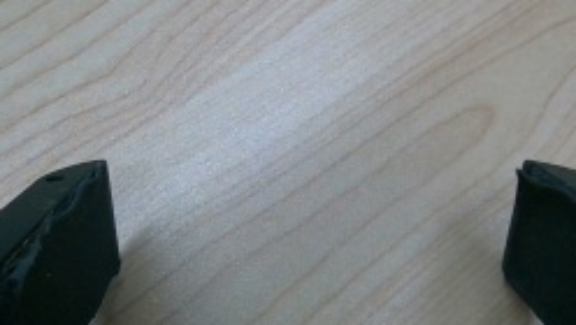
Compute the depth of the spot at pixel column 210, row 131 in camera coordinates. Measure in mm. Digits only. 115
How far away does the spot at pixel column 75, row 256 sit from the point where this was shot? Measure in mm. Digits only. 74
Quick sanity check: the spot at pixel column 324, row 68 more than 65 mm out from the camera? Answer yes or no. yes
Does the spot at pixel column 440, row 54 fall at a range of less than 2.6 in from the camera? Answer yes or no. no
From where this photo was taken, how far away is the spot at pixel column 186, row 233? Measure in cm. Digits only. 10.4
